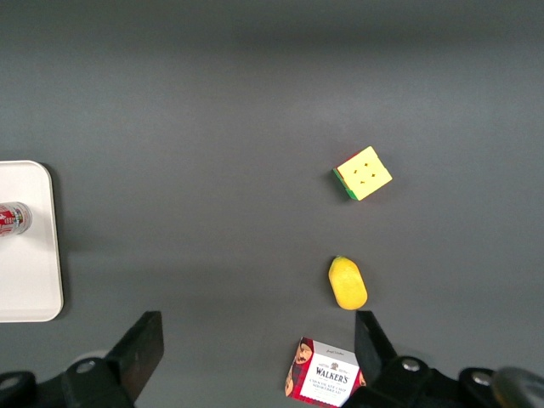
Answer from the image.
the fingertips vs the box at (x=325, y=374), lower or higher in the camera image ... Higher
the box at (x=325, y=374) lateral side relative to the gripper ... Right
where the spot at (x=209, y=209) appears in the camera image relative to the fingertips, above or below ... Above
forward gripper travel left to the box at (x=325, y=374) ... 32.0 centimeters
